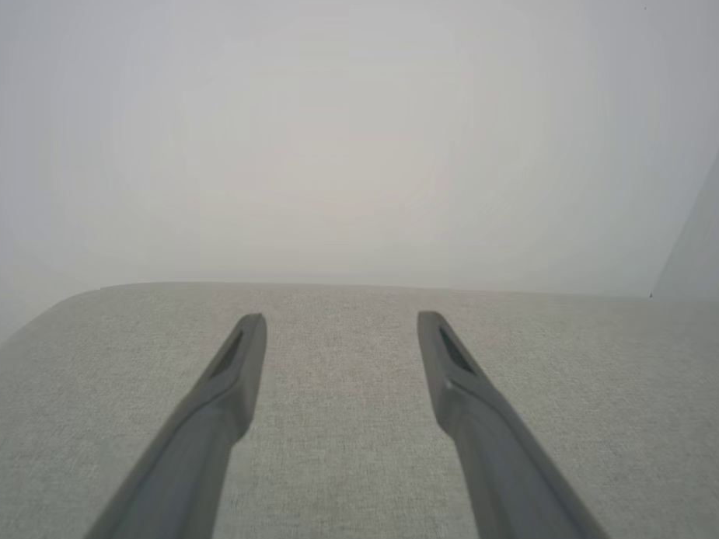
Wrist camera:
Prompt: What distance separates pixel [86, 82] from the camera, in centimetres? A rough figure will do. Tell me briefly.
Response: Maybe 51 cm.

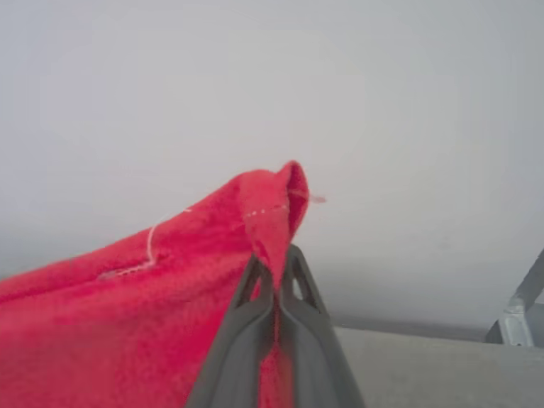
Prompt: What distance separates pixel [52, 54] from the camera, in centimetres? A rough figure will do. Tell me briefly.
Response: Maybe 30 cm.

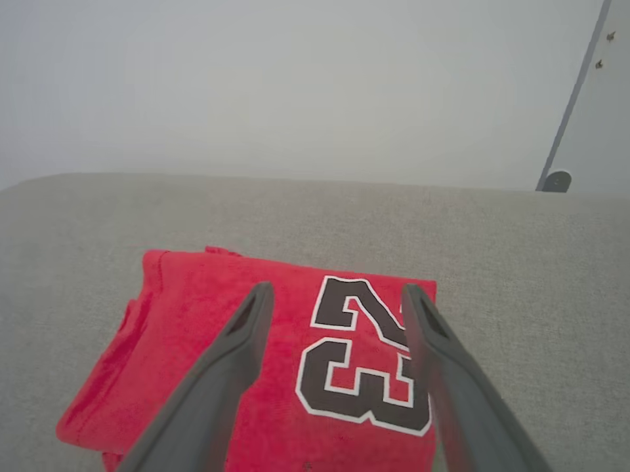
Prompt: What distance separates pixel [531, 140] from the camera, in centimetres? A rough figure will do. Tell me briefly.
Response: Maybe 50 cm.

